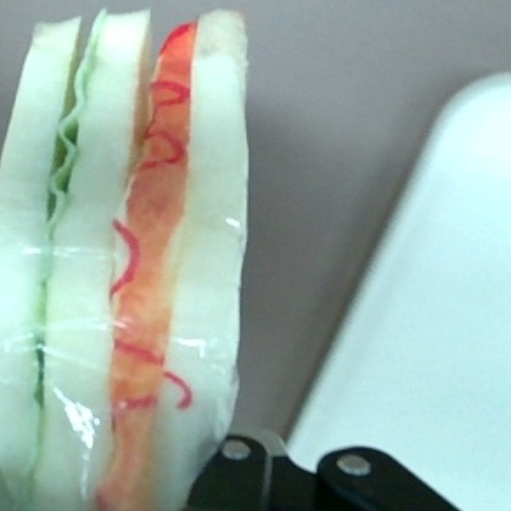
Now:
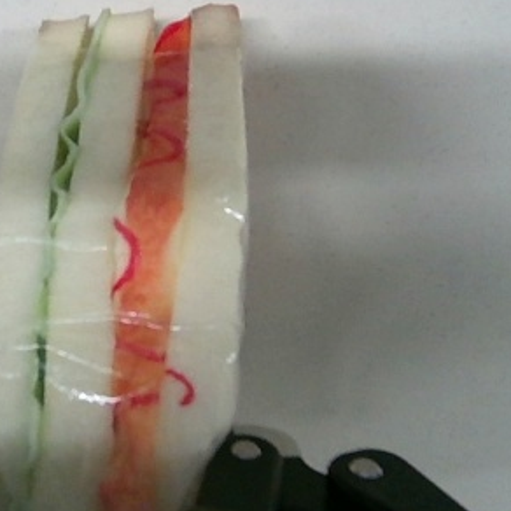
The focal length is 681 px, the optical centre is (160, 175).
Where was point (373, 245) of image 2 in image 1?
out of view
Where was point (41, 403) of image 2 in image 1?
moved
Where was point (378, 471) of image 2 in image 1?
on the gripper
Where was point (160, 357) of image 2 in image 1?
moved
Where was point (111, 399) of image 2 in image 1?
moved
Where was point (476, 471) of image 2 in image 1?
out of view
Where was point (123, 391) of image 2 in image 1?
moved
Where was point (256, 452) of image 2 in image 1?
on the gripper
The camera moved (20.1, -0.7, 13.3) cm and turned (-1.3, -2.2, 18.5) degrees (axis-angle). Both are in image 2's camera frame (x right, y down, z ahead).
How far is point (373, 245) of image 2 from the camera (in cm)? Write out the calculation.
In image 1: out of view, so can't triangulate
Depth ≈ 19.4 cm
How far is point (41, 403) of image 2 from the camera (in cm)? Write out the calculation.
In image 1: it moved, so can't triangulate
Depth ≈ 10.7 cm
